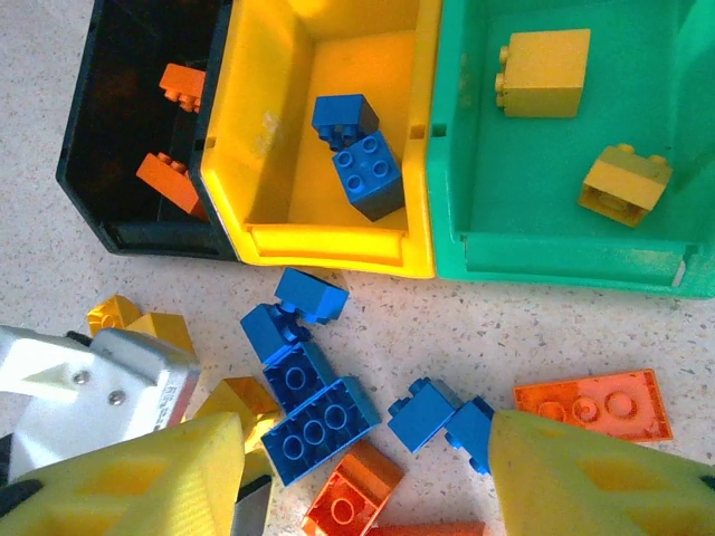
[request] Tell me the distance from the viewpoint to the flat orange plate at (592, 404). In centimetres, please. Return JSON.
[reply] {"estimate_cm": 21.2}
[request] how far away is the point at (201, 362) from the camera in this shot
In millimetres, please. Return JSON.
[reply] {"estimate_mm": 309}
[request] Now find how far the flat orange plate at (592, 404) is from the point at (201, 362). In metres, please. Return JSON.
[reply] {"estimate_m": 0.245}
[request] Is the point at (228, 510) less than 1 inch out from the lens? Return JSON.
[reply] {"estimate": false}
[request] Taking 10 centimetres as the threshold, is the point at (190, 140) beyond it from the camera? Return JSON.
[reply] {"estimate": true}
